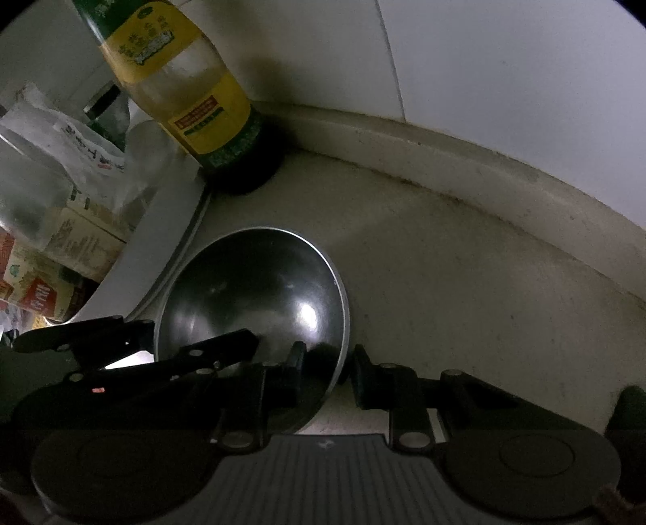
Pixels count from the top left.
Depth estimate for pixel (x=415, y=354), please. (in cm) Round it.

16cm

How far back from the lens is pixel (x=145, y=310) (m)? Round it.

0.23m

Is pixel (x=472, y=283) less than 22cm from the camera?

Yes

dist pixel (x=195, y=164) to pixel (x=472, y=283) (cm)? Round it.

23cm

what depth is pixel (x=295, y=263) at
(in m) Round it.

0.15m

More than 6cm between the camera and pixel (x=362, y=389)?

Yes

